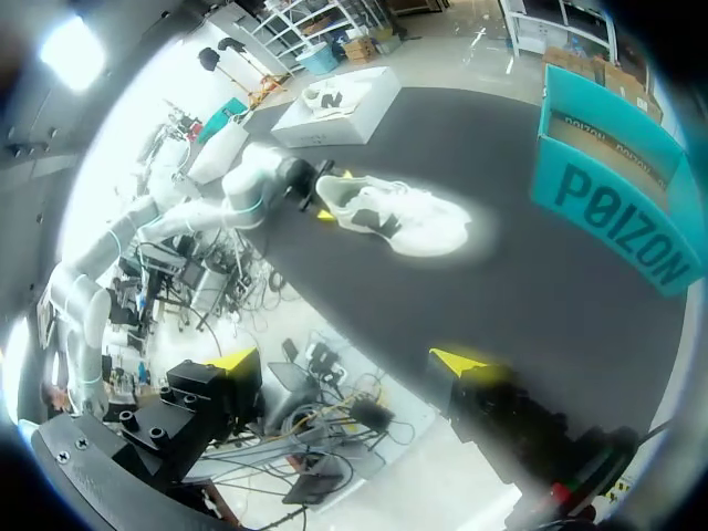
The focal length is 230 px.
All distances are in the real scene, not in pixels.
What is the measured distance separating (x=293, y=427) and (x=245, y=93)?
523.9 cm

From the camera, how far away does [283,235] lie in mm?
615

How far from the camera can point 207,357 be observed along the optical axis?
1988mm

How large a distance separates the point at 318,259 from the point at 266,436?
1.046 meters

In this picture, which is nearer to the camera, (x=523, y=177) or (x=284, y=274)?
(x=523, y=177)

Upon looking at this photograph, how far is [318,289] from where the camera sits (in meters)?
0.495

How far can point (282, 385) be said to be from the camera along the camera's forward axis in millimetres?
994

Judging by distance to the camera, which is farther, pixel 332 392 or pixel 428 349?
pixel 332 392

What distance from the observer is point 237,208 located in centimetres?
57.1

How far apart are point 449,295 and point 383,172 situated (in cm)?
31.8

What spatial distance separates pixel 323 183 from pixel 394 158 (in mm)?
204

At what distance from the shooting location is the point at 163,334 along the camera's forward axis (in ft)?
9.784

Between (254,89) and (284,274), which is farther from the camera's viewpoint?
(254,89)

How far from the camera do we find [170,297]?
2918 mm

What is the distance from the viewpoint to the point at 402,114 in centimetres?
53.7

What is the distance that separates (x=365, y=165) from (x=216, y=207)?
0.432 metres

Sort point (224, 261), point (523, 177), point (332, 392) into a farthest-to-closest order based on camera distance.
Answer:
point (224, 261)
point (332, 392)
point (523, 177)

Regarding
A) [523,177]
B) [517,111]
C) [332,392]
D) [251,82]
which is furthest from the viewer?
[251,82]

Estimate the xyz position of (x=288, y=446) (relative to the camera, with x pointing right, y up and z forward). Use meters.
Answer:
(-0.262, -0.797, 0.798)

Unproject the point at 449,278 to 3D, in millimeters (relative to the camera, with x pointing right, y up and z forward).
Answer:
(170, -17, 360)

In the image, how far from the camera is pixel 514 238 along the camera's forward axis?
12.41 inches

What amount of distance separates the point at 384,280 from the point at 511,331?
0.242m

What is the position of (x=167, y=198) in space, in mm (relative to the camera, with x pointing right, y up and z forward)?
(-3277, 1275, 3211)
